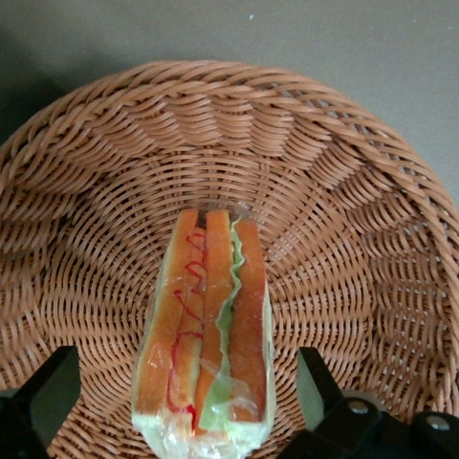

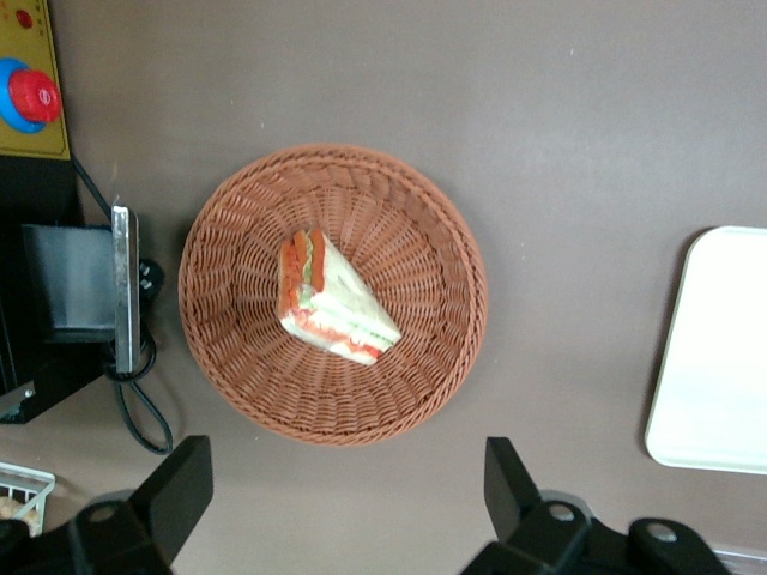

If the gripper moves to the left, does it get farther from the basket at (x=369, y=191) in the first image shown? Yes.
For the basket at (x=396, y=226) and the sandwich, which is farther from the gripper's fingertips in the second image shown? The basket.
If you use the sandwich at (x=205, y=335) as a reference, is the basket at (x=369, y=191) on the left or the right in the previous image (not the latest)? Right.
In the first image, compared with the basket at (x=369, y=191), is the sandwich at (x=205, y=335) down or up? Down.
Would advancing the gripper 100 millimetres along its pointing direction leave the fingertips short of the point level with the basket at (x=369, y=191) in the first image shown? No.
